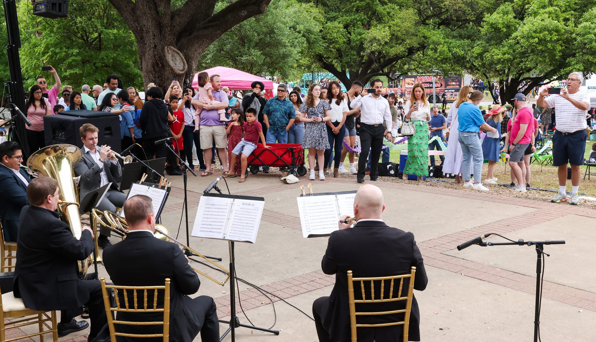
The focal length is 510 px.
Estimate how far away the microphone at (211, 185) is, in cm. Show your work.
Opposite edges: (203, 193), (222, 193)
Real size across the view ≈ 15.4 cm
Size in pixels = 222 - 203 = 19 px
Depth = focal length × real size / size in pixels = 510 × 15.4 / 19 = 413.4 cm
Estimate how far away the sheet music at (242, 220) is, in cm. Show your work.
Opposite edges: (249, 199), (239, 241)
Real size across the view ≈ 31.4 cm
Size in pixels = √((249 - 239)² + (241 - 199)²) = 43 px
Depth = focal length × real size / size in pixels = 510 × 31.4 / 43 = 372.4 cm
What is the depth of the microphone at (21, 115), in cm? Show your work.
Opposite edges: (11, 103), (31, 126)
Real size across the view ≈ 43.3 cm
Size in pixels = √((31 - 11)² + (126 - 103)²) = 30 px
Depth = focal length × real size / size in pixels = 510 × 43.3 / 30 = 736.1 cm
